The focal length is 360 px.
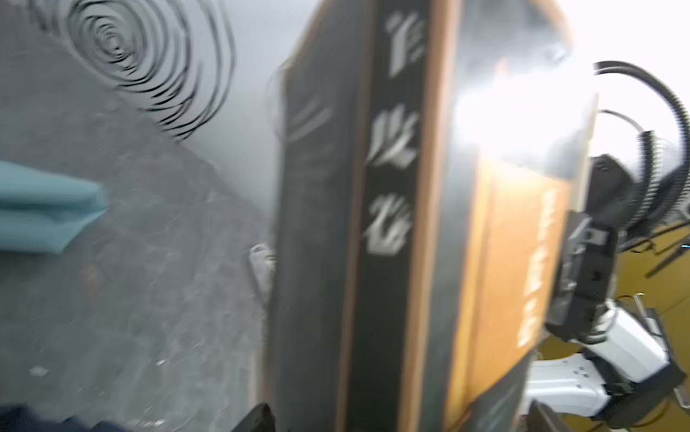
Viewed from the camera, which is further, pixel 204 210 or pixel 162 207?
pixel 204 210

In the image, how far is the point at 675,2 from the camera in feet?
1.594

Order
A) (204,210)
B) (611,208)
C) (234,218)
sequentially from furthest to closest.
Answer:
(234,218), (204,210), (611,208)

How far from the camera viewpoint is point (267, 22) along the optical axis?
546mm

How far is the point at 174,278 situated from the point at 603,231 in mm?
409

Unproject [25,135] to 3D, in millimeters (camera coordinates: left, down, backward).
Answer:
(305, -74, -406)

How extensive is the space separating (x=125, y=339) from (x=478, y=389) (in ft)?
1.141

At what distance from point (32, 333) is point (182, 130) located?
0.384 meters

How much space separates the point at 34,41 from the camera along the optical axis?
1.623ft

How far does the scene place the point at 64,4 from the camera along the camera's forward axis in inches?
21.86

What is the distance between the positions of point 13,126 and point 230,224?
0.752 feet

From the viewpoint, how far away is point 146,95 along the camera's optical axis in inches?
23.89

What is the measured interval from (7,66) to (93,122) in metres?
0.083

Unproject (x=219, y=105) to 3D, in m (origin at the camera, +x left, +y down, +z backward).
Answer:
(0.191, -0.163, -0.607)

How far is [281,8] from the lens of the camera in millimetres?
537

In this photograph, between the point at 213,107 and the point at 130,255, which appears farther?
the point at 213,107

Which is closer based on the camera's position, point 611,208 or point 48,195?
point 611,208

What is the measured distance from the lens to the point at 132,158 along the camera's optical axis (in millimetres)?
488

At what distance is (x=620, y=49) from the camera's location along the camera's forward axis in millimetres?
523

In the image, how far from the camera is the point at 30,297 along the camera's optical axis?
12.60 inches

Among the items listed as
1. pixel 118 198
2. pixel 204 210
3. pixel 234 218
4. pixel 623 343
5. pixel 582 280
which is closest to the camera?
pixel 582 280

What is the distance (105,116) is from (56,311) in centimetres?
26.5

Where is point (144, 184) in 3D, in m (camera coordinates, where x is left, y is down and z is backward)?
(0.233, -0.036, -0.477)
